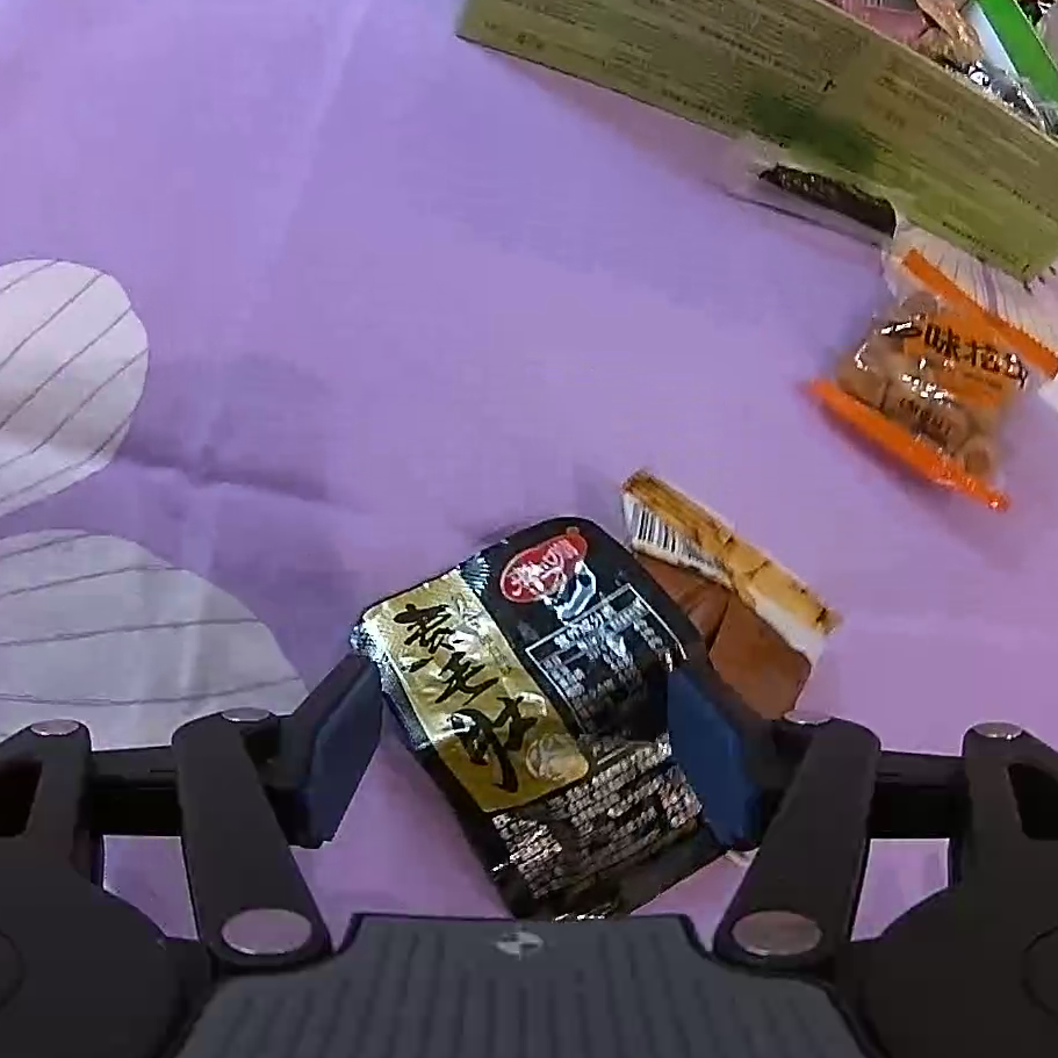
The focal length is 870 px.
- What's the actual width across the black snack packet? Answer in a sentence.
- The real width of the black snack packet is roughly 0.049m.
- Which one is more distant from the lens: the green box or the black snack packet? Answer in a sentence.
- Of the two, the green box and the black snack packet, the farther is the green box.
